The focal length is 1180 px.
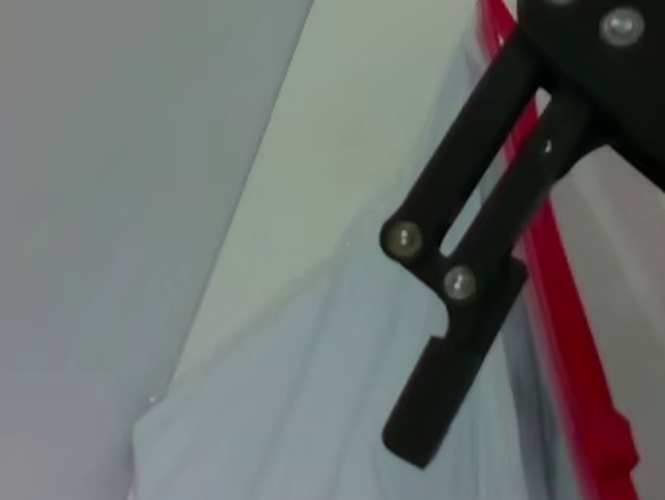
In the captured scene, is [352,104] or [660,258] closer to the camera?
[660,258]

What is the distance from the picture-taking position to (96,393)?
45.5cm

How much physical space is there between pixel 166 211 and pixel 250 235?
37 millimetres

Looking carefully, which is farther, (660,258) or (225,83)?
(225,83)

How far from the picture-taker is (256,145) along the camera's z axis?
550 mm

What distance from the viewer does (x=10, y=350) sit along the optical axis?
0.428 m

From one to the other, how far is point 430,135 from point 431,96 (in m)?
0.024

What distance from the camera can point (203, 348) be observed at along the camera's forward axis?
48.0 centimetres

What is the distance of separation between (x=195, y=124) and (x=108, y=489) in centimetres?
16.4

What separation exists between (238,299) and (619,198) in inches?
7.18

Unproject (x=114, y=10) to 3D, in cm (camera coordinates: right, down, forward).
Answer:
(-9.2, -10.0, 49.2)

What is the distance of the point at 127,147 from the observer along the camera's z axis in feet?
1.594

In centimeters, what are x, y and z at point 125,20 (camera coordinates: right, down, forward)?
(-8.7, -9.7, 49.6)

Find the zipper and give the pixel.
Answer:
(582, 370)

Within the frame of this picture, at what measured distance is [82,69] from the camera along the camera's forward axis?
0.474 meters

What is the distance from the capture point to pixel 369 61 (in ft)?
1.710

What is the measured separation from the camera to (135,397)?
0.470 meters
